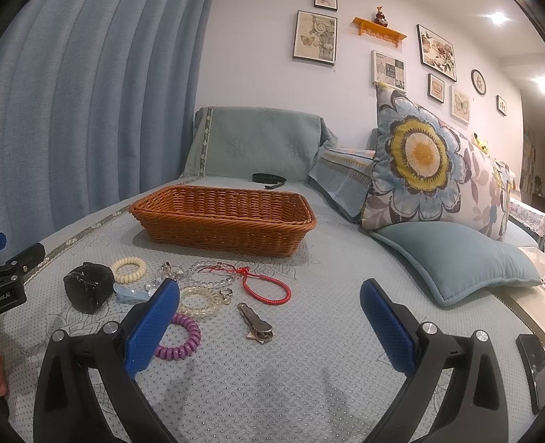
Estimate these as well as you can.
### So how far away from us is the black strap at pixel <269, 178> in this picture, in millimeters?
I'd estimate 1140 mm.

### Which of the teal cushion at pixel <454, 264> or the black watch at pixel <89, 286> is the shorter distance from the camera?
I'd say the black watch.

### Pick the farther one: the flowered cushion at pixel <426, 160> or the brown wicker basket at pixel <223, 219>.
The farther one is the flowered cushion.

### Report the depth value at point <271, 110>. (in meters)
I'd say 1.212 m.

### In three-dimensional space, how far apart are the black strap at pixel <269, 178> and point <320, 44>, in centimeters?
They're about 107.6 cm apart.

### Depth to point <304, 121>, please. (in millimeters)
1225 mm or so.

